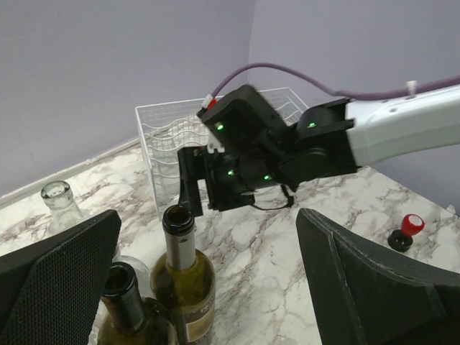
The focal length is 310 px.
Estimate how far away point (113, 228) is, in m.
0.139
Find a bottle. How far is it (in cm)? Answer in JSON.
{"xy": [182, 279], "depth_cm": 32.1}
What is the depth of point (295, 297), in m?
0.527
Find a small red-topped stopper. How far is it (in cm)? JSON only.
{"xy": [413, 224], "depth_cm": 56.0}
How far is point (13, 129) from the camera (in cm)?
60.7
